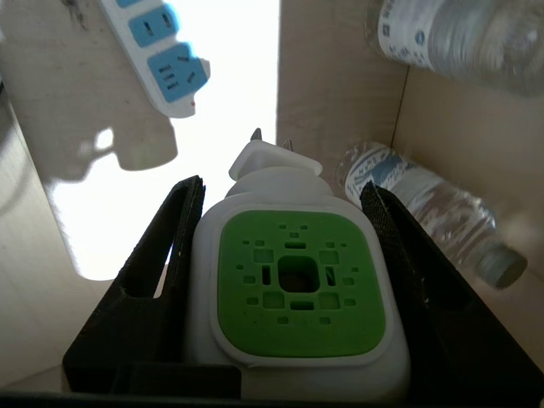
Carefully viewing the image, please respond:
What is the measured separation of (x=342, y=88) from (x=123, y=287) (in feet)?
1.026

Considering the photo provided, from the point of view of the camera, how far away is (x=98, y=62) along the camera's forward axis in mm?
258

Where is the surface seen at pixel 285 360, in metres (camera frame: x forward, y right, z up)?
(0.070, 0.002, -0.030)

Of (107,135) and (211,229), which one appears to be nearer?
(211,229)

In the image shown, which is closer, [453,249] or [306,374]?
[306,374]

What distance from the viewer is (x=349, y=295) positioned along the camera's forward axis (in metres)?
0.080

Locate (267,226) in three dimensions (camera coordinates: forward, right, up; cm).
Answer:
(8.9, -0.1, -0.6)

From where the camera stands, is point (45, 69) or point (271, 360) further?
point (45, 69)

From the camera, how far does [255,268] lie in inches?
3.21

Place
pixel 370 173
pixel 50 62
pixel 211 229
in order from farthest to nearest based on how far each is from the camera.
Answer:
pixel 370 173 → pixel 50 62 → pixel 211 229

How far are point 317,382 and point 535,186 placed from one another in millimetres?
256

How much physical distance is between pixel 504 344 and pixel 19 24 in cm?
29.7

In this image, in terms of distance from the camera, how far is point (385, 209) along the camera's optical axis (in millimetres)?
106

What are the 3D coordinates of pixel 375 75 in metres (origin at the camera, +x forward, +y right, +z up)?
(0.356, 0.099, 0.124)

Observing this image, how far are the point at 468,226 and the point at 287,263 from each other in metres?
0.241

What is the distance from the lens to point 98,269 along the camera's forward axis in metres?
0.349

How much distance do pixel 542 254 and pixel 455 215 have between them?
0.060m

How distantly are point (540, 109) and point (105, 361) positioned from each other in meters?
0.282

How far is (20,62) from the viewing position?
237 millimetres

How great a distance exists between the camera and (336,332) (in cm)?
7.5

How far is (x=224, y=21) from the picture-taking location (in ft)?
0.878

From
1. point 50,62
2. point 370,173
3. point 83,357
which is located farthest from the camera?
point 370,173

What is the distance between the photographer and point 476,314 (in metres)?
0.077
